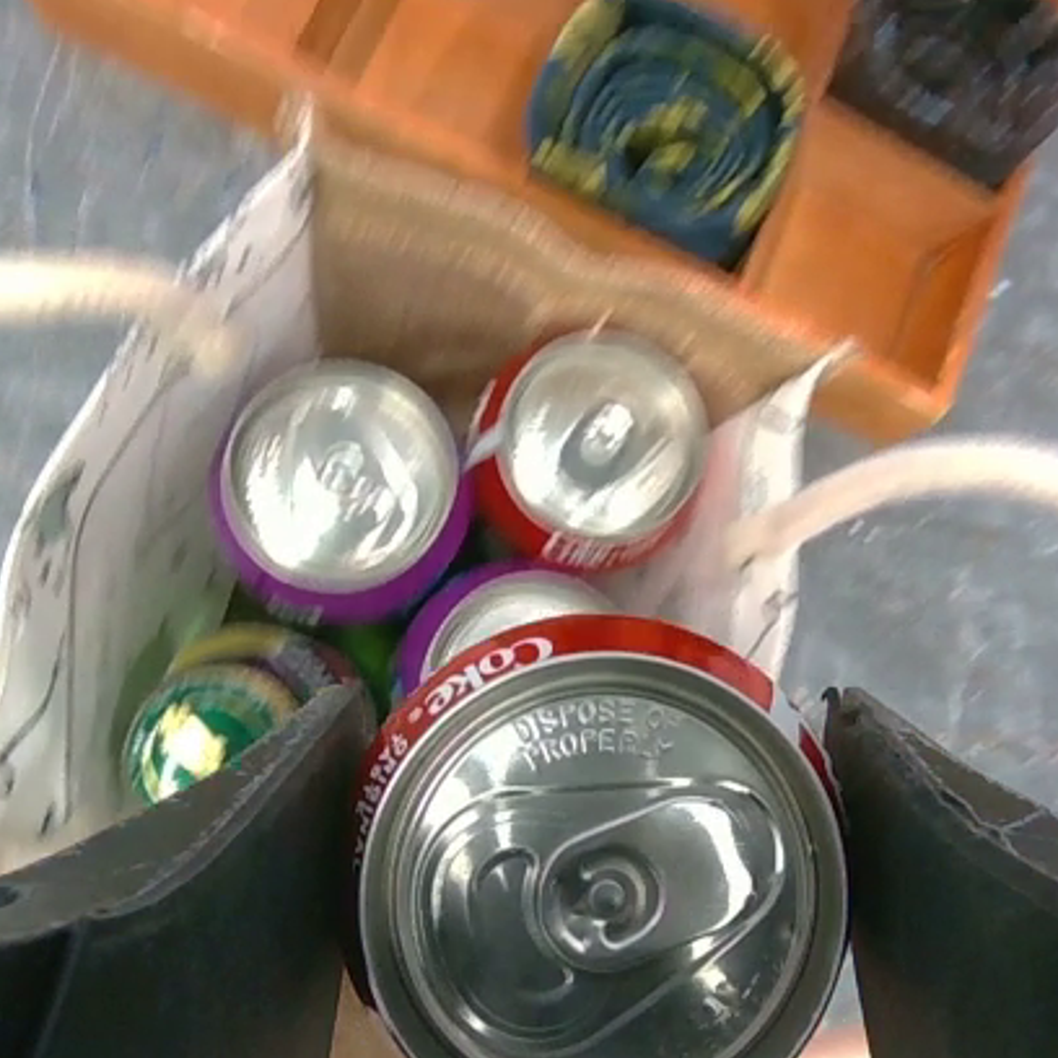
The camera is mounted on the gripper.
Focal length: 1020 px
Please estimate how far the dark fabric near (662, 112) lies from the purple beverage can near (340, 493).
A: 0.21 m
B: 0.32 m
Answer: A
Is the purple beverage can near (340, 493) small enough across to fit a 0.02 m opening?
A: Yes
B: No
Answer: B
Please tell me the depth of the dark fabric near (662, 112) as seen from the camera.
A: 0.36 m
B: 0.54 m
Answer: A
